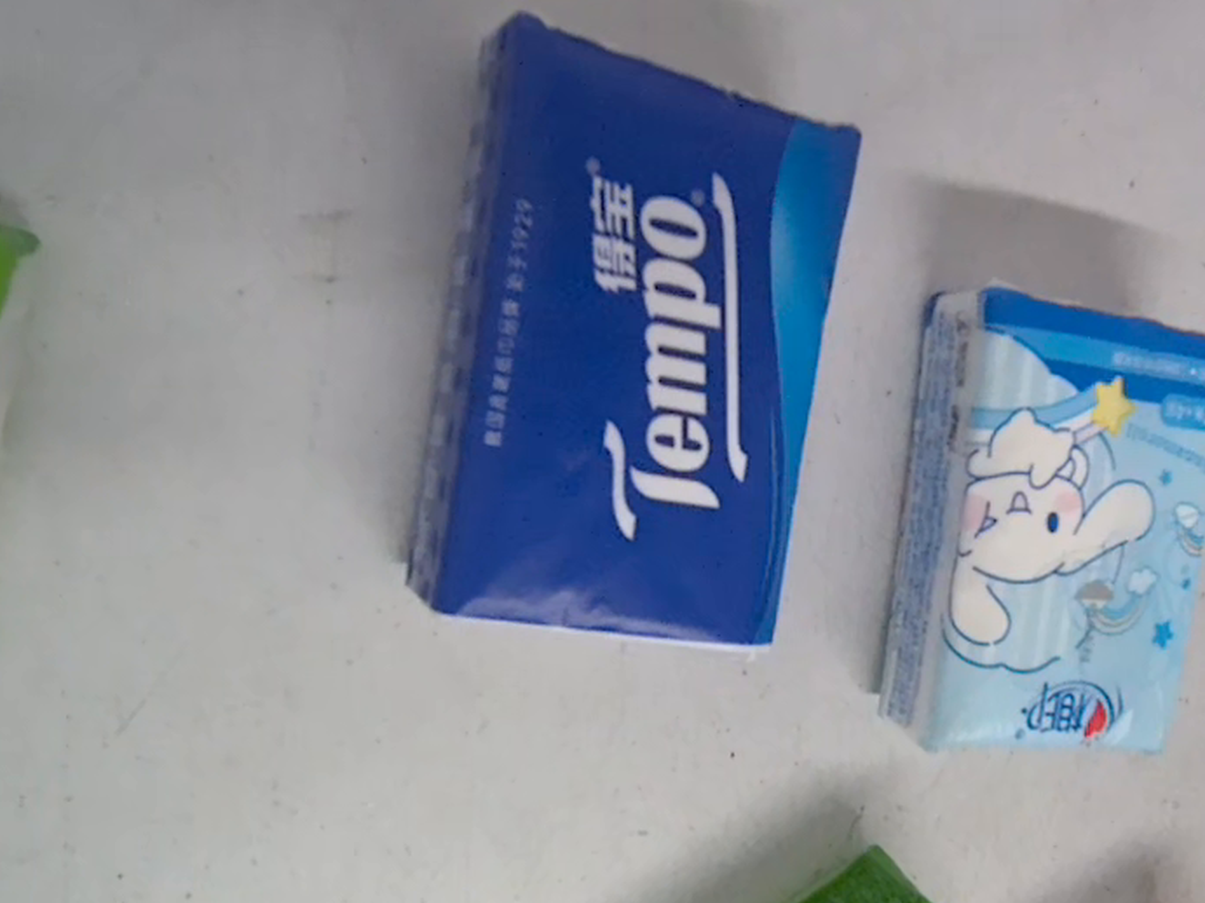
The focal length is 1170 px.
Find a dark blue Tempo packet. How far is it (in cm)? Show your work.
Position in the image: (654, 211)
Edge pixels: (452, 308), (817, 364)
Size in pixels = sqrt((817 - 452)^2 + (364 - 308)^2) = 369 px
True size ≈ 5.2 cm
Depth = focal length * true size / size in pixels = 1170 * 5.2 / 369 = 16.5 cm
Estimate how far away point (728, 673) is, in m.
0.206
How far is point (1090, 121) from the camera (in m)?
0.219
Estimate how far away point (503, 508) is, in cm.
15.5
